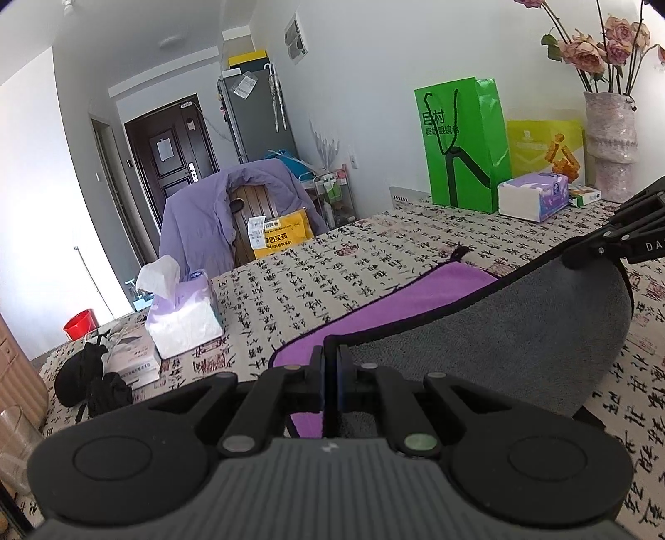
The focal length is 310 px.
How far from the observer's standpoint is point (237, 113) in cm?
260.9

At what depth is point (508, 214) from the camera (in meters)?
0.512

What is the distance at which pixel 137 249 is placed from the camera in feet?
10.419

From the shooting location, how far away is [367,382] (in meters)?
0.097

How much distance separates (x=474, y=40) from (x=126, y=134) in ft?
15.293

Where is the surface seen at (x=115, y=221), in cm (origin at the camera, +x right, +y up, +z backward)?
(-221.5, 57.5, -261.1)

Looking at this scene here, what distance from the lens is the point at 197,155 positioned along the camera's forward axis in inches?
159.98

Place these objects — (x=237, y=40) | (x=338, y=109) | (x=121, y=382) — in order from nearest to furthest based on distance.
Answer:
(x=121, y=382), (x=338, y=109), (x=237, y=40)

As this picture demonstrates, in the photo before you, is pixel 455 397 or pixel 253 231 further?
pixel 253 231

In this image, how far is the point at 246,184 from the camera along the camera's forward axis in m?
0.988

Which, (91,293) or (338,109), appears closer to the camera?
(338,109)

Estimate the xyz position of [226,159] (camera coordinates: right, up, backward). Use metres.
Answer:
(-1.547, 1.740, -4.201)

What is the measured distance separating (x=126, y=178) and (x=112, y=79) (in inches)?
59.06

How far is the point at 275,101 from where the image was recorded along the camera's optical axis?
2678mm

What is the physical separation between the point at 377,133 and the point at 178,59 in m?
3.667

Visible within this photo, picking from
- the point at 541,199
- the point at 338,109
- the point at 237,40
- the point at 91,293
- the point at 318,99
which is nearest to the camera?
the point at 541,199

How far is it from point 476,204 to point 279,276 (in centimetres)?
41.6

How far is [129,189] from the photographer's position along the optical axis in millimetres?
3306

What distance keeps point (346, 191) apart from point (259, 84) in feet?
5.097

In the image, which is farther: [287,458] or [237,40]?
[237,40]

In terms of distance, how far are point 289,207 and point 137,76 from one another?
4.188 meters

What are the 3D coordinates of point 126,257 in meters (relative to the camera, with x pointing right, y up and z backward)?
(-2.071, 0.195, -2.655)

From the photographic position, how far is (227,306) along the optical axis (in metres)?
0.486
